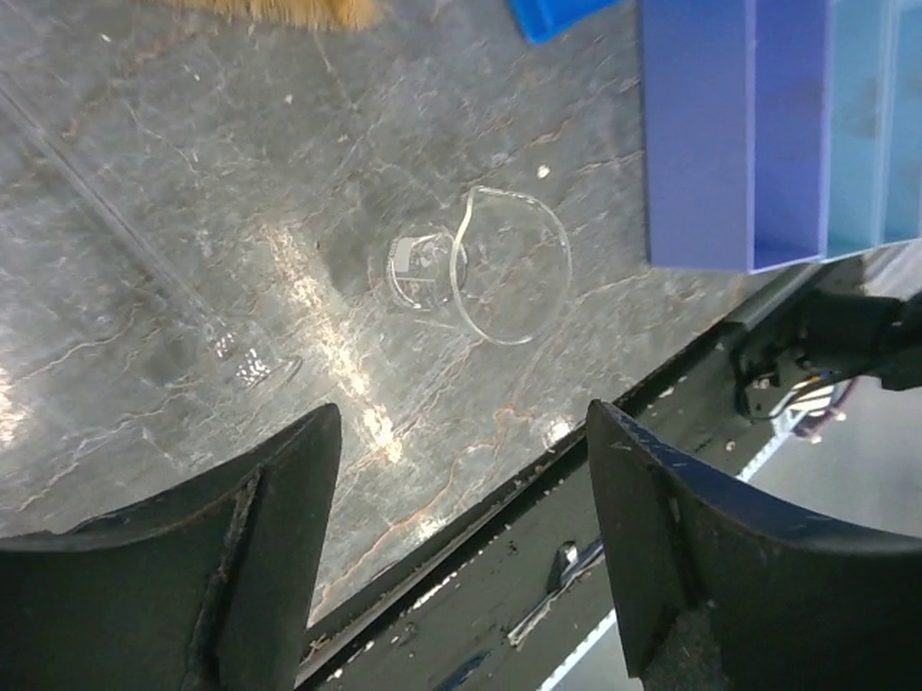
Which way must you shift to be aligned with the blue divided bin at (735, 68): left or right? right
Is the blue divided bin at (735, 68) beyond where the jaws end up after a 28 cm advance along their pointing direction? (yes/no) no
